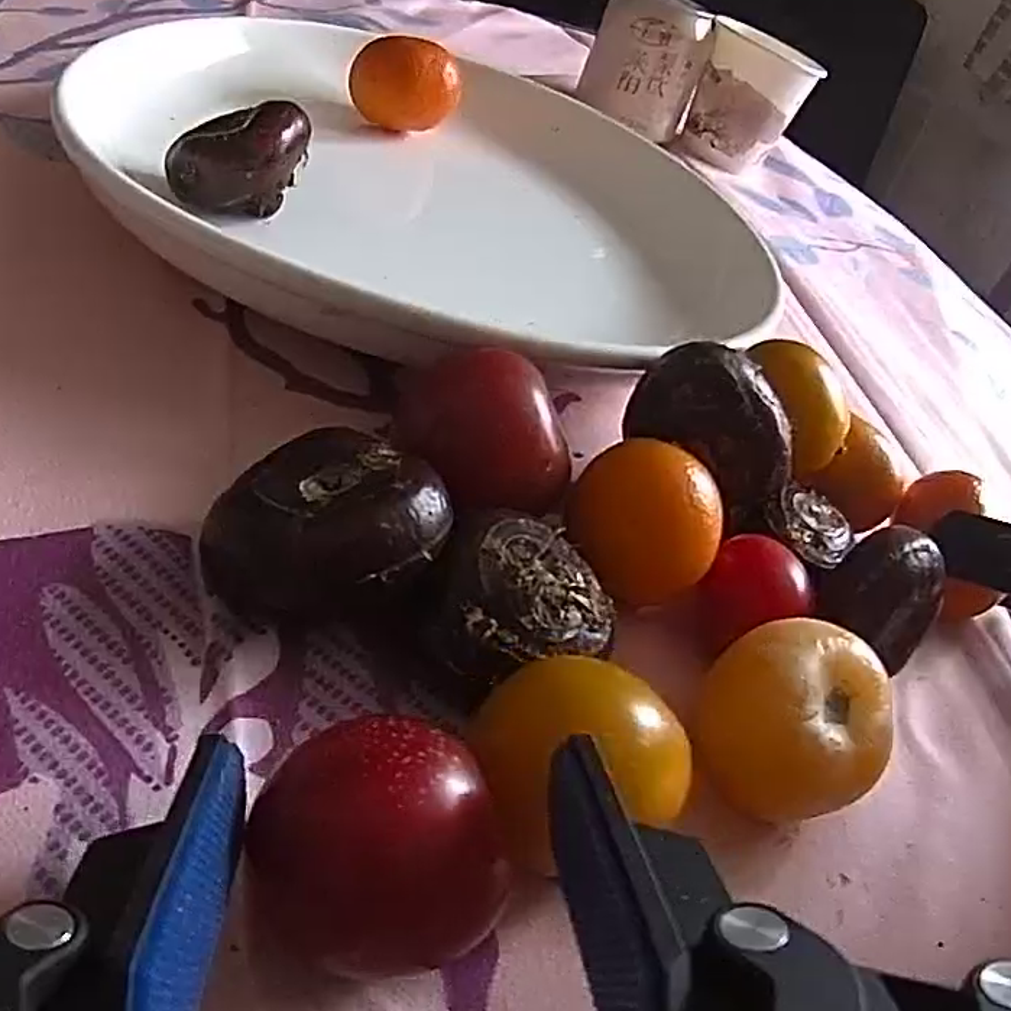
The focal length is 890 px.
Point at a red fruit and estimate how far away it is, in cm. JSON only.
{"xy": [370, 841], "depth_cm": 11.1}
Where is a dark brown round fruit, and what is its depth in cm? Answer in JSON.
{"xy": [337, 521], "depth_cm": 15.9}
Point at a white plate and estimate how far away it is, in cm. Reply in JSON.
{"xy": [531, 227], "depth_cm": 31.5}
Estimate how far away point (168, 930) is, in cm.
8.0
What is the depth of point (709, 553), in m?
0.183
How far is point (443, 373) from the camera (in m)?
0.186
